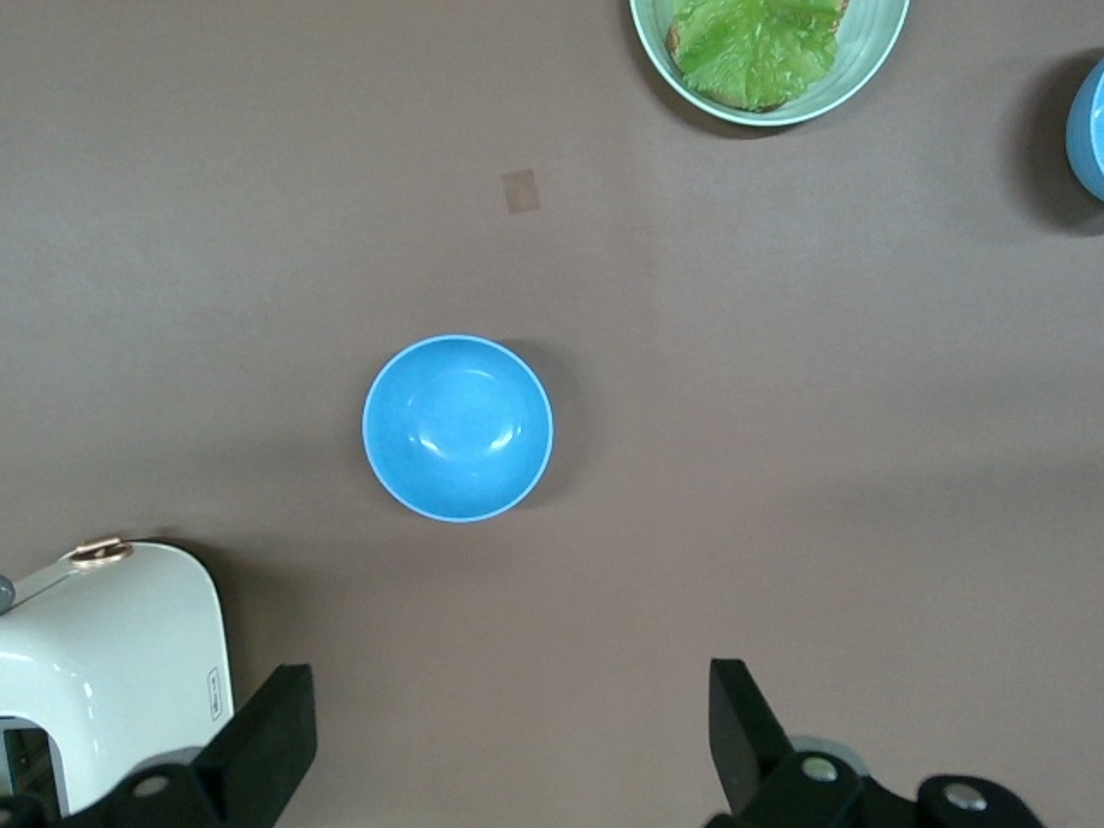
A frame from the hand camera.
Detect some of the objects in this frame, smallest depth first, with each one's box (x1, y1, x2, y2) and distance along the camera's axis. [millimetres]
1. white toaster: [0, 538, 233, 818]; 412 mm
2. green lettuce leaf: [668, 0, 847, 112]; 459 mm
3. blue bowl: [362, 335, 554, 523]; 516 mm

